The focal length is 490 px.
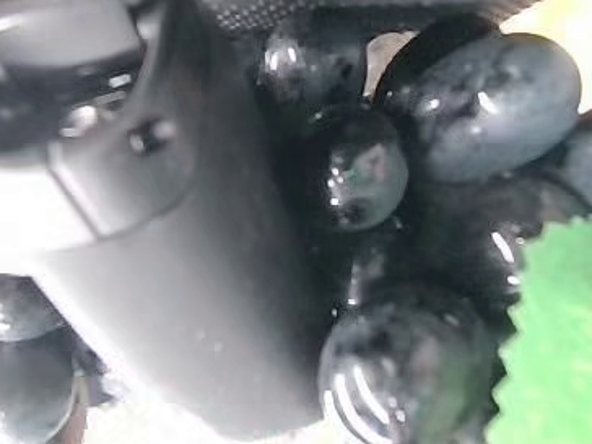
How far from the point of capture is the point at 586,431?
5.4 cm

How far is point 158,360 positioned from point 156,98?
0.130 feet

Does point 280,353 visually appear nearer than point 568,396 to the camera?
No

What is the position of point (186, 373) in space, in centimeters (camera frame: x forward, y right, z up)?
(7.8, -1.7, -2.3)

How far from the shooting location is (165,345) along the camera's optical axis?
71mm

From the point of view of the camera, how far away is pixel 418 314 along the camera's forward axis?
0.242ft

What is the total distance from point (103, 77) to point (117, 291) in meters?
0.026

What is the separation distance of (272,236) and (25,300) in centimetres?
5.2

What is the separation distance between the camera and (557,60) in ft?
0.232

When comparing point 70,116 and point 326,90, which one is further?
point 326,90

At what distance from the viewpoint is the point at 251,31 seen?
82 millimetres

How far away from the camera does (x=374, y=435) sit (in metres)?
0.075

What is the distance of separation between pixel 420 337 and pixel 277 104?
43 millimetres

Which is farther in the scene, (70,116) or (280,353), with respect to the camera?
(280,353)

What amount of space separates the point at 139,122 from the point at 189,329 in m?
0.030

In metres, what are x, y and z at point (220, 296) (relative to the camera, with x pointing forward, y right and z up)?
(0.068, -0.010, -0.010)

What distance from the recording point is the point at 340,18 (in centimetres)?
7.6

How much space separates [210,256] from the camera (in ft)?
0.209

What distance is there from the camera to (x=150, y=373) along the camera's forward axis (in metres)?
0.078

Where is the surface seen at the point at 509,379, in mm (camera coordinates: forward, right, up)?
(64, 27, -20)
